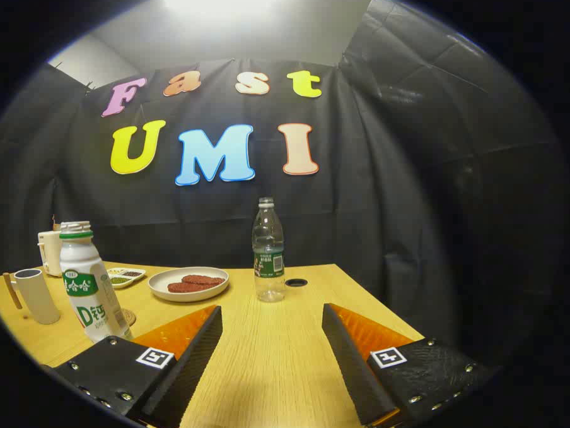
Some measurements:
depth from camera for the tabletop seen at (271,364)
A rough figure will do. approximately 180 mm
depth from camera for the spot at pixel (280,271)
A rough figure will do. approximately 382 mm
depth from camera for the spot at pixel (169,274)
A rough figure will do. approximately 469 mm
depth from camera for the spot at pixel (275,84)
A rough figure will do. approximately 841 mm
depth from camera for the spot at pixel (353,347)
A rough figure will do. approximately 76 mm
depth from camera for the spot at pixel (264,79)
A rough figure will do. approximately 836 mm
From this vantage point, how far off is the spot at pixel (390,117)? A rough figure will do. approximately 744 mm
